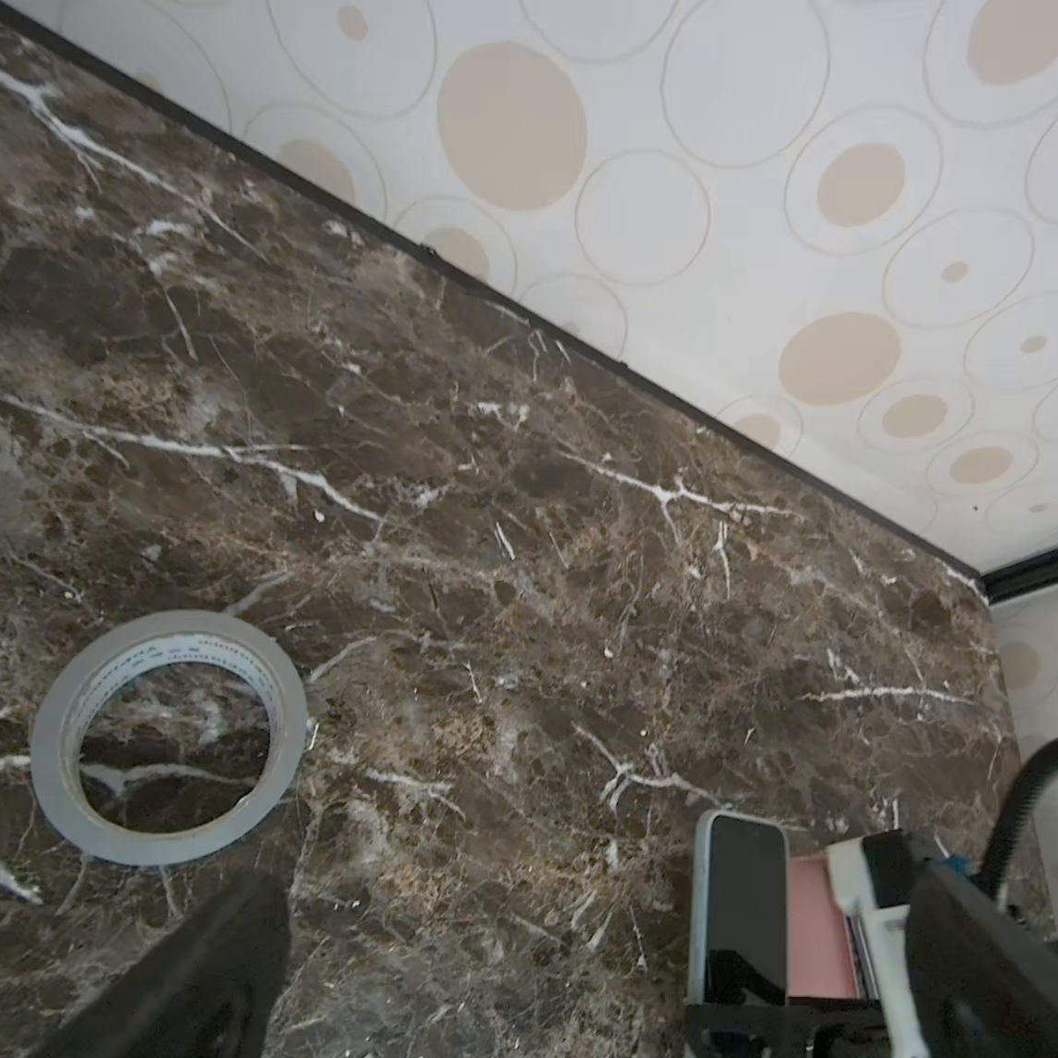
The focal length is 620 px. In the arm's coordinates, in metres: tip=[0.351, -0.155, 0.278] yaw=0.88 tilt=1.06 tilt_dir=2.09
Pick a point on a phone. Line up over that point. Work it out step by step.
Phone: pixel (738, 963)
Where the gripper would land: (292, 908)
Offset right in the image ≈ 0.231 m
Offset up in the image ≈ -0.025 m
Image right, in the arm's axes = (cos(yaw), sin(yaw)) = (cos(0.88), sin(0.88)) = (0.637, 0.771)
Image up, in the arm's axes = (-sin(yaw), cos(yaw)) = (-0.771, 0.637)
Move = offset right × image right + offset up × image up = 0.231 × (0.637, 0.771) + (-0.025) × (-0.771, 0.637) = (0.166, 0.162) m
Goal = tip + move = (0.351, -0.155) + (0.166, 0.162) = (0.517, 0.007) m
Length of the move = √(0.166² + 0.162²) = 0.232 m
Lined up before the move (within 0.02 m)? 0.232 ≥ 0.02, so no
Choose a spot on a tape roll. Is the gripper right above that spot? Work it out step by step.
Tape roll: pixel (163, 638)
Where the gripper would land: (292, 908)
Offset right in the image ≈ -0.080 m
Offset up in the image ≈ 0.096 m
Image right, in the arm's axes = (cos(yaw), sin(yaw)) = (cos(0.88), sin(0.88)) = (0.637, 0.771)
Image up, in the arm's axes = (-sin(yaw), cos(yaw)) = (-0.771, 0.637)
Move = offset right × image right + offset up × image up = -0.080 × (0.637, 0.771) + 0.096 × (-0.771, 0.637) = (-0.125, -0.001) m
Goal = tip + move = (0.351, -0.155) + (-0.125, -0.001) = (0.226, -0.156) m
Length of the move = √((-0.125)² + (-0.001)²) = 0.125 m
Lined up (within 0.02 m)? 0.125 ≥ 0.02, so no
